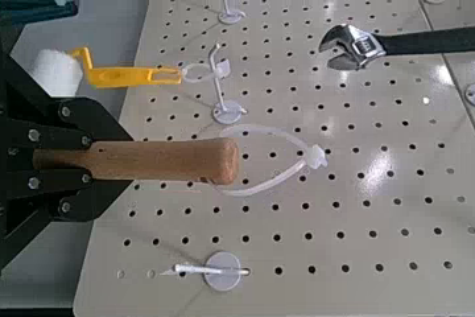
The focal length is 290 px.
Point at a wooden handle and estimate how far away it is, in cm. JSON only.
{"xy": [197, 161], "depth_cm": 10.0}
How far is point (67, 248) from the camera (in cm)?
31.6
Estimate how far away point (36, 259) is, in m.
0.314
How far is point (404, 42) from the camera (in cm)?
23.9
